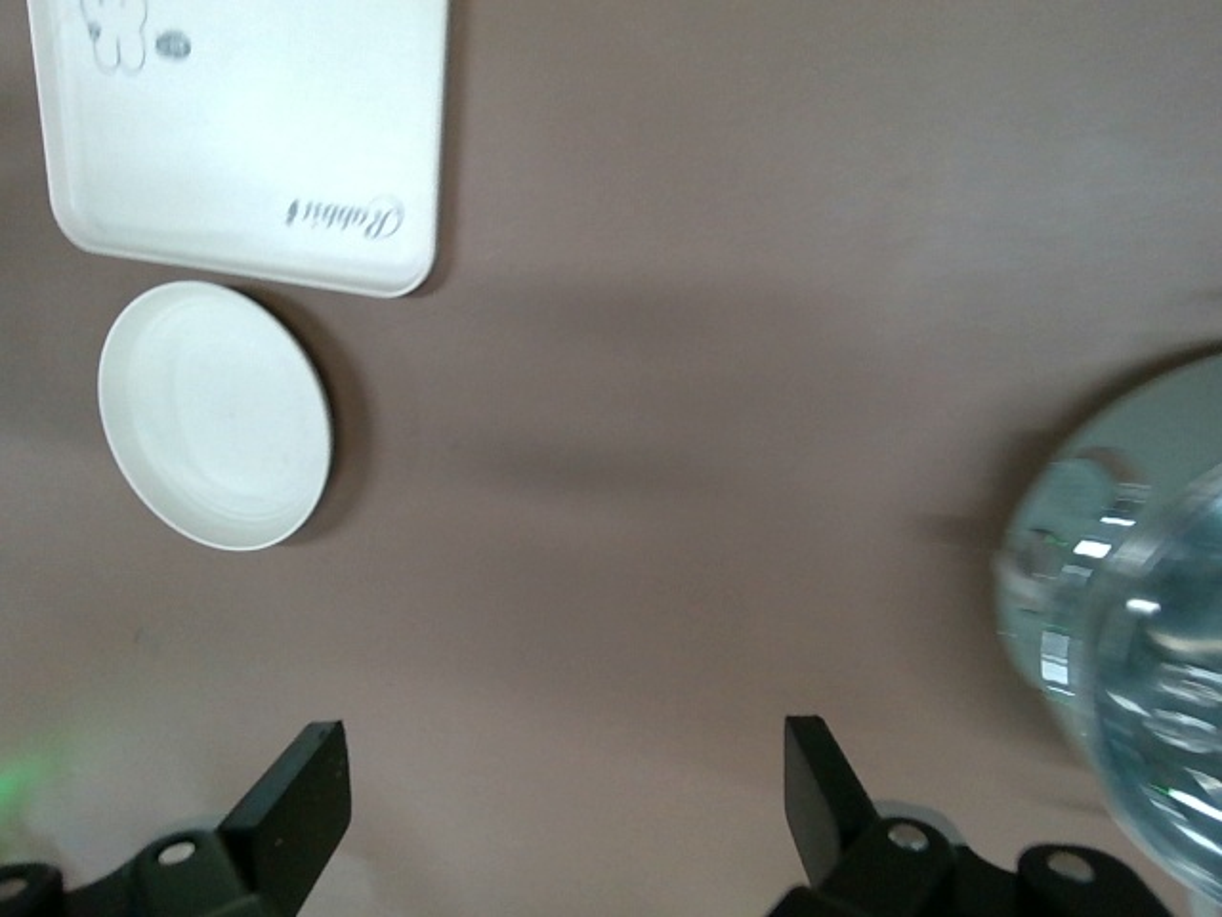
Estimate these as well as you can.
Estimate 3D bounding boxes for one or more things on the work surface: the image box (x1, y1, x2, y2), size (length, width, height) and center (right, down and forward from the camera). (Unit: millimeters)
- small white round dish: [97, 281, 332, 550]; [194, 186, 17]; [-294, -29, 548] mm

